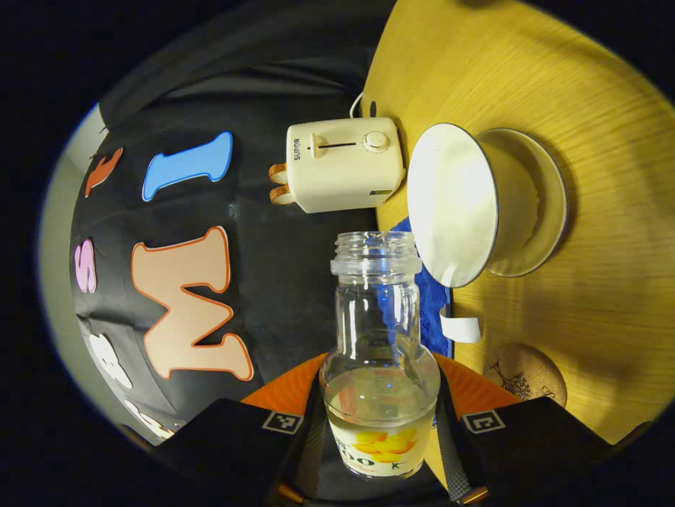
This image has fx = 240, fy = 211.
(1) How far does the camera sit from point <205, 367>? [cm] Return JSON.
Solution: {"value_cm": 41.8}
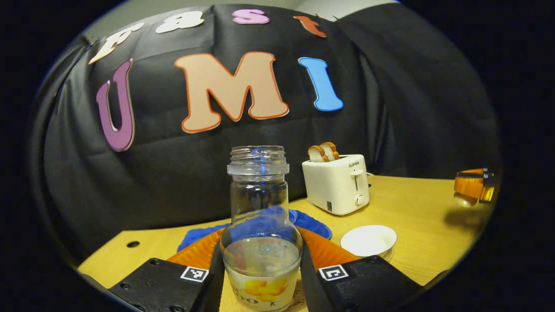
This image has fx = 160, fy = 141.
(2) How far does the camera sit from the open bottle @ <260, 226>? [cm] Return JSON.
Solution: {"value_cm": 9.0}
